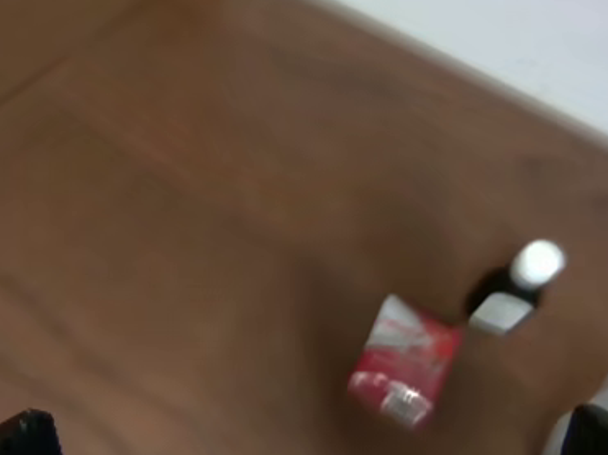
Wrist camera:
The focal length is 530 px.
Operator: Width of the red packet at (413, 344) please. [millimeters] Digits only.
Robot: 67
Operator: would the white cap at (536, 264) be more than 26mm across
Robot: Yes
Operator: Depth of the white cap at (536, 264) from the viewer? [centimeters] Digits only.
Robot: 40.6
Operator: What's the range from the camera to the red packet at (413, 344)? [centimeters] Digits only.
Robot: 44.5
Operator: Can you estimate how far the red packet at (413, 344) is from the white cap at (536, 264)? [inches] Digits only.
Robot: 4.6
